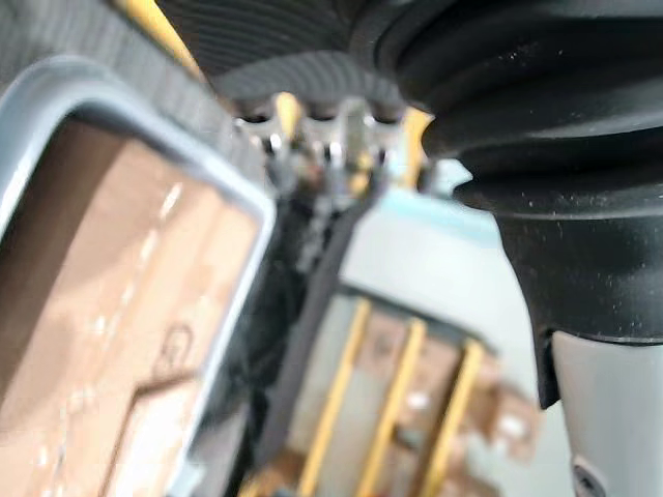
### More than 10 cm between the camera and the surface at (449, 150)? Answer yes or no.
no

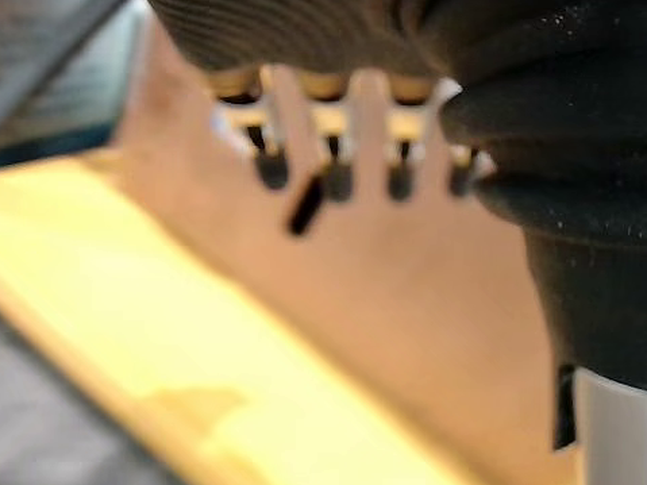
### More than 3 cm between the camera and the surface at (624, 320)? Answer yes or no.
yes

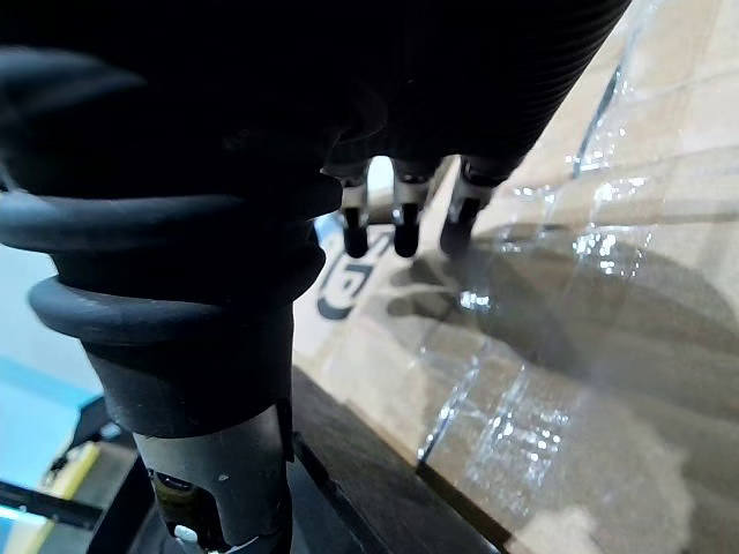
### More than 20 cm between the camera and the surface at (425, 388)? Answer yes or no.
no

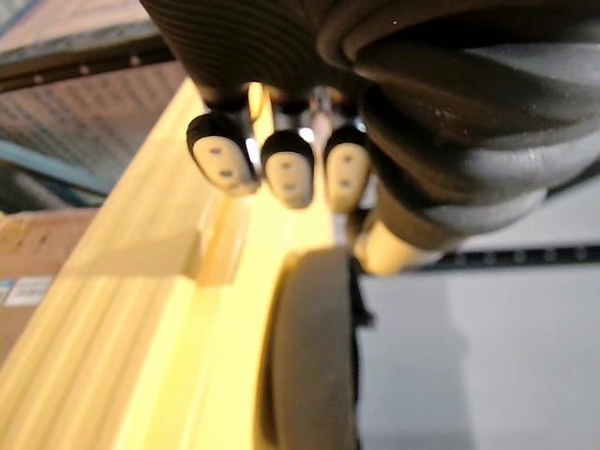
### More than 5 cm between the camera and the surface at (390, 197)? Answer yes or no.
yes

